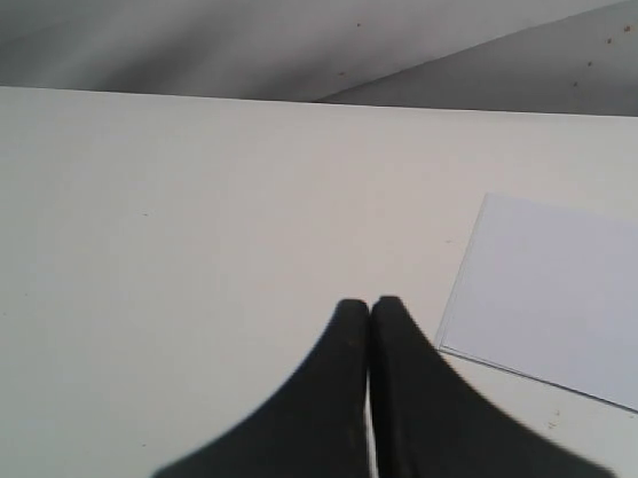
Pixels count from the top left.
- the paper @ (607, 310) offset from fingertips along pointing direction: 26.6 cm
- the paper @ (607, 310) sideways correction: right 17.7 cm
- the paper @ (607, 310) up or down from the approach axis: down
